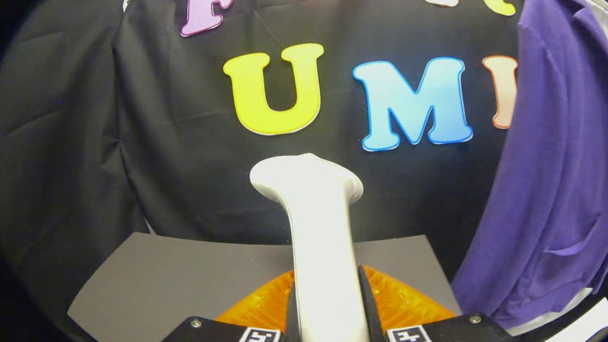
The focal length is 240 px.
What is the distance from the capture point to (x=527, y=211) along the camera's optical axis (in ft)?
0.581

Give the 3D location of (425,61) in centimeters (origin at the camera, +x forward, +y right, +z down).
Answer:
(61.3, 36.4, -39.2)

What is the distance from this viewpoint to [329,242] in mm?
127

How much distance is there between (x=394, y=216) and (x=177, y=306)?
2.355 ft

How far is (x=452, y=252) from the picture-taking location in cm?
78.2

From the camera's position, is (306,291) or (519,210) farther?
(519,210)

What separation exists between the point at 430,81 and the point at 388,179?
38.4 centimetres

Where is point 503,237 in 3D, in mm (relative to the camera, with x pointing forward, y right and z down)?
(205, 231, 93)

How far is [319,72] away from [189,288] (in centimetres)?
69.3

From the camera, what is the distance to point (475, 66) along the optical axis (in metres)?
0.582

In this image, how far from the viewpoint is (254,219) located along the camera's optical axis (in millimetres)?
794

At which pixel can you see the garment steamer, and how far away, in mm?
[318, 246], 126 mm

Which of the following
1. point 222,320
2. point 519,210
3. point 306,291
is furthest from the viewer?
point 519,210

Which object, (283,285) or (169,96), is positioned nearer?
(283,285)

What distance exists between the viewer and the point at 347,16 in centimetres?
60.8

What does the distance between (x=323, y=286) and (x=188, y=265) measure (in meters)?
0.274

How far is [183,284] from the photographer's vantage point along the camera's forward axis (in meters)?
0.258

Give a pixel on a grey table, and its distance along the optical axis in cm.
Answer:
[170, 274], 27.5 cm

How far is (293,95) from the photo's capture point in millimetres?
707

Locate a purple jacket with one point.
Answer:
[571, 164]
